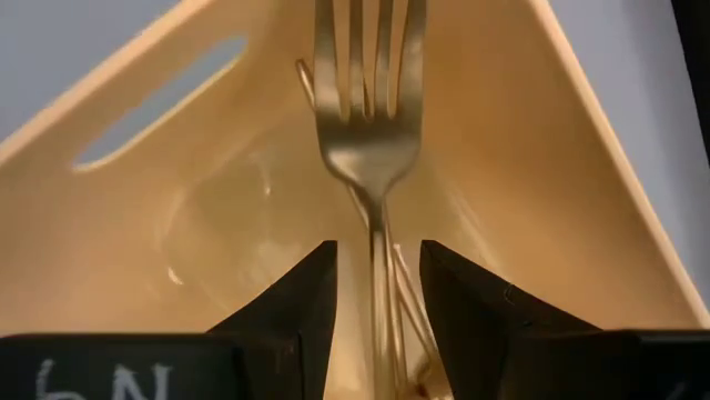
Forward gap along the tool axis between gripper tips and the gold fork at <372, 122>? 0.027 m
